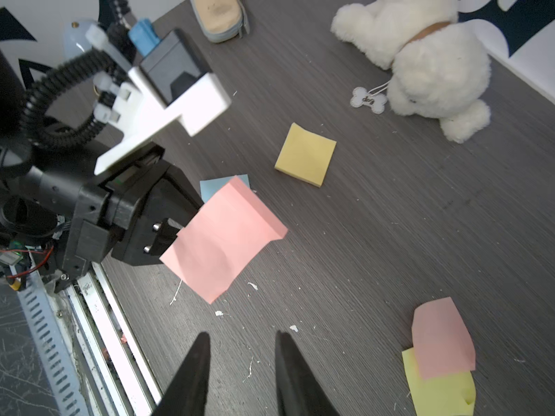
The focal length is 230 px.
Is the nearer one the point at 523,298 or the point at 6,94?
the point at 6,94

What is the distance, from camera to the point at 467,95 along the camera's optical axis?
329 mm

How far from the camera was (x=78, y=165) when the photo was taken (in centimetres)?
13.6

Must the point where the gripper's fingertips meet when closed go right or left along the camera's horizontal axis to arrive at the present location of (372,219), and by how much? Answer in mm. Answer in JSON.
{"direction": "right", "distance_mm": 147}

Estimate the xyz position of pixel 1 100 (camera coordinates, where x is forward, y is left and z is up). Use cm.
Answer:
(10.4, 14.5, 5.3)

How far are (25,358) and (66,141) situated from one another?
36.9cm

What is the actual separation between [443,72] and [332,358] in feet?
1.19

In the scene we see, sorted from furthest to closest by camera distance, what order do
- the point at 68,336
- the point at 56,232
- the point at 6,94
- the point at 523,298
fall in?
the point at 523,298, the point at 56,232, the point at 68,336, the point at 6,94

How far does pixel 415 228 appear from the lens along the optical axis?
36.0 centimetres

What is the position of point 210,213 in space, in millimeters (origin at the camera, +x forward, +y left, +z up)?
(152, 46, -3)

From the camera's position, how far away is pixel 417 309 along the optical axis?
325mm

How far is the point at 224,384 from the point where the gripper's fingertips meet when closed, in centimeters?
26.9

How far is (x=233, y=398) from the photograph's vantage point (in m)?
0.29

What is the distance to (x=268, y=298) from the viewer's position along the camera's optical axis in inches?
12.89

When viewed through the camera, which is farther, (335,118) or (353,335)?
(335,118)

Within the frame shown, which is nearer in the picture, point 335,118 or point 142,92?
point 142,92

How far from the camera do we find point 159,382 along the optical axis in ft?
0.97

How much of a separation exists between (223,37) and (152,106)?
38.4cm

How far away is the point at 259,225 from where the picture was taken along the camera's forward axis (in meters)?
0.15

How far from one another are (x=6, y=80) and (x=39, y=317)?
362mm

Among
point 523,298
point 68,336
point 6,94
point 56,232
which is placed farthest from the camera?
point 523,298

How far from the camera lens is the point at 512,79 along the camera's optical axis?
16.96 inches

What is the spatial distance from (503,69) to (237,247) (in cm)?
53.5

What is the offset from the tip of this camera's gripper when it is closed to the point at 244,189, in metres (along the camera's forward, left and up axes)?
(0.058, 0.010, 0.063)

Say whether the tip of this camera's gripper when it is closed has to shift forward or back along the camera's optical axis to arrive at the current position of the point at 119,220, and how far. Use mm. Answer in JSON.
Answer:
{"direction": "forward", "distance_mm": 31}

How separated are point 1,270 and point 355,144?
0.58 m

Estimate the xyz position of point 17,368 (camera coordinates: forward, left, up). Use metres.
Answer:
(0.283, 0.372, -0.215)
